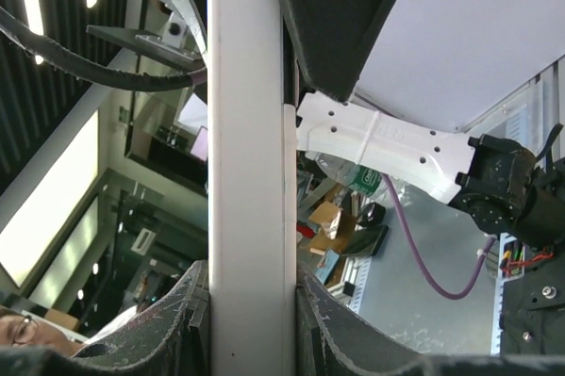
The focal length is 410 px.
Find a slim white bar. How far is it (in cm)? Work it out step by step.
Position in the image: (251, 168)
Edges: (210, 208), (294, 207)
Size in the image = sqrt((294 - 210)**2 + (208 - 207)**2) = 84 px
Physical size ~ 2.4 cm
Depth = focal length * physical size / size in the image = 410 * 2.4 / 84 = 11.7 cm
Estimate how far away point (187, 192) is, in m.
4.85
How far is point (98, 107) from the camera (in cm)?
443.0
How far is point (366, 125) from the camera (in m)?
0.45
